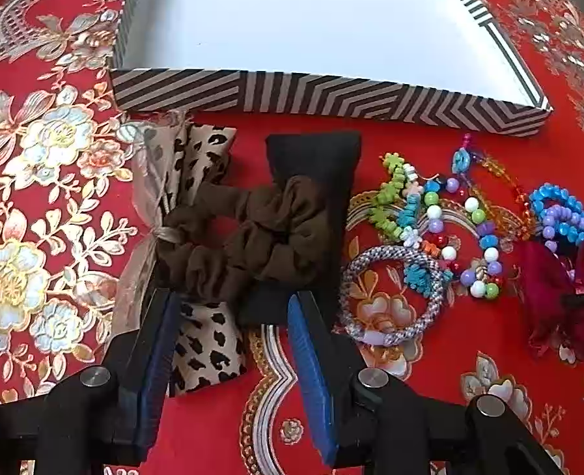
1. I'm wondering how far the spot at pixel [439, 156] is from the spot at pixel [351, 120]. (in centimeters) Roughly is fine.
7 centimeters
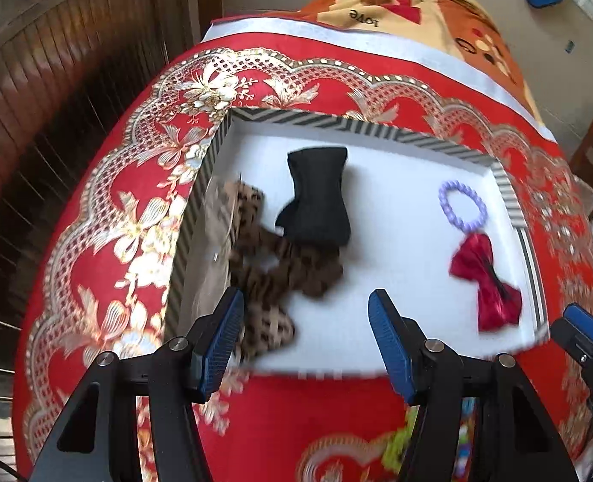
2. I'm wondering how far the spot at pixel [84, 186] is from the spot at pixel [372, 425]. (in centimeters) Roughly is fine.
36 centimeters
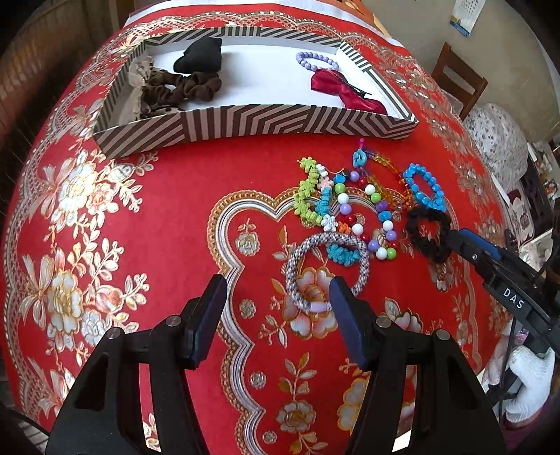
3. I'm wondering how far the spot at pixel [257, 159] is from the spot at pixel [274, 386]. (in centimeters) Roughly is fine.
17 centimeters
